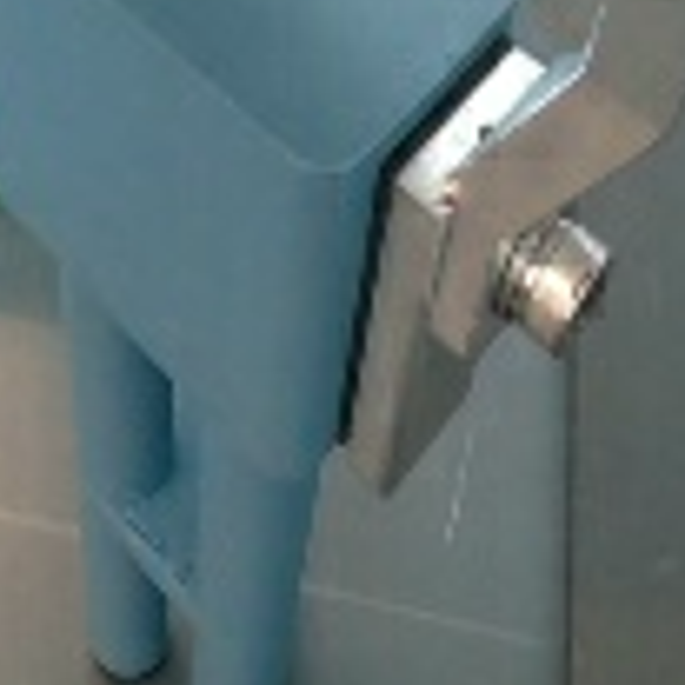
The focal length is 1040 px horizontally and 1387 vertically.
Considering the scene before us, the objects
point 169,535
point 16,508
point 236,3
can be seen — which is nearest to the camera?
point 236,3

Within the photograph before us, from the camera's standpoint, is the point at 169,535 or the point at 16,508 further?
the point at 16,508

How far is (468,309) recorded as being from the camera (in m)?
0.125

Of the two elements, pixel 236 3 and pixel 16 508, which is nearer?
pixel 236 3

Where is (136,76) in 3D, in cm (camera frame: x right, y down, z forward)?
(-2.6, -2.5, 12.9)

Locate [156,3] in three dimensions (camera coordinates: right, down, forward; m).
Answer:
(-0.023, -0.031, 0.126)

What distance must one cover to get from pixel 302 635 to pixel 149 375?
79 millimetres

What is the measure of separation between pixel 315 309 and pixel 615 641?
13.2 centimetres

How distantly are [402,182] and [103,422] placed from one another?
91 mm

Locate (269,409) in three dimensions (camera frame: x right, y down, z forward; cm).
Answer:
(-1.0, 0.7, 14.3)

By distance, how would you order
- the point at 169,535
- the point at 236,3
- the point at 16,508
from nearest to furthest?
the point at 236,3 → the point at 169,535 → the point at 16,508

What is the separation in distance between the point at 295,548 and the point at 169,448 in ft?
0.121

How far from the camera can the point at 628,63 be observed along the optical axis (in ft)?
0.345

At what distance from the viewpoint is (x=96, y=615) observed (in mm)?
223

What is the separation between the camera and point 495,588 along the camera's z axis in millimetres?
257

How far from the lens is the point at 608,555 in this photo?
0.814 ft

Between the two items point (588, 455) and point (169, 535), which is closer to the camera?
point (169, 535)

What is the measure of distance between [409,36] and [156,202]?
0.036m

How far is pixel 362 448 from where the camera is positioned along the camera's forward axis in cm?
14.6

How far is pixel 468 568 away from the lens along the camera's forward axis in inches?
10.20

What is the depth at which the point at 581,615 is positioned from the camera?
0.245 metres

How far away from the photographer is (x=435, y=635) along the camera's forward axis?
0.249 meters

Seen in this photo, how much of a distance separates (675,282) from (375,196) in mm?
167
